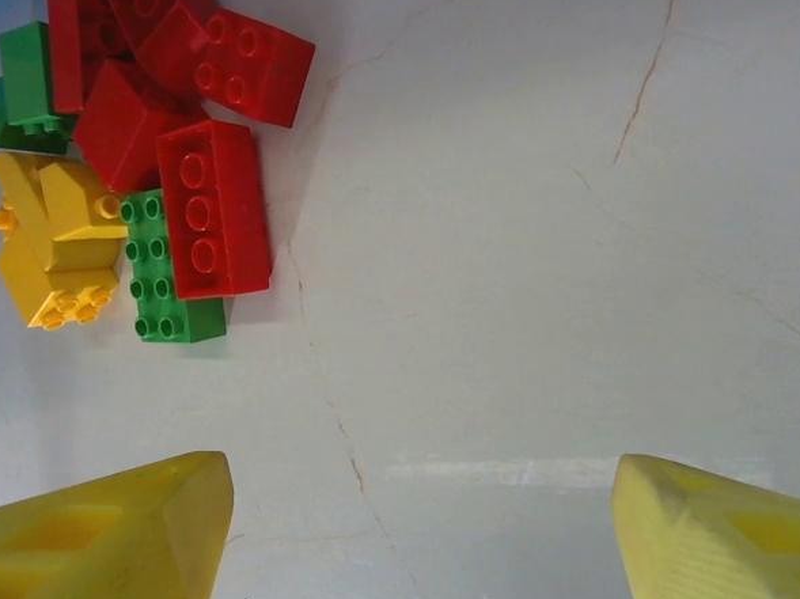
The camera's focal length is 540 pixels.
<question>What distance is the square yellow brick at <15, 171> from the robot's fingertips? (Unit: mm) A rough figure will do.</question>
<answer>245mm</answer>
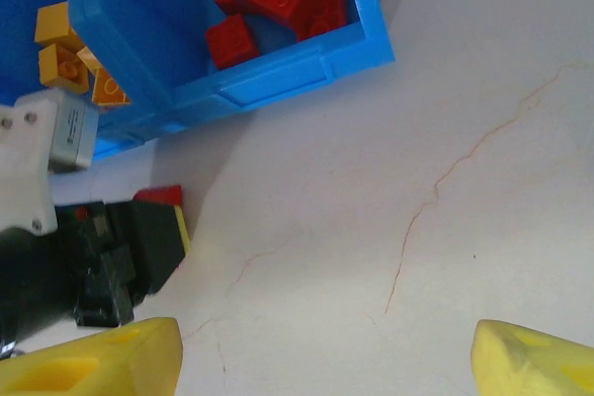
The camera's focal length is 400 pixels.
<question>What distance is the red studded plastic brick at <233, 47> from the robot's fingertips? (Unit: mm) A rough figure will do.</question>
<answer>245mm</answer>
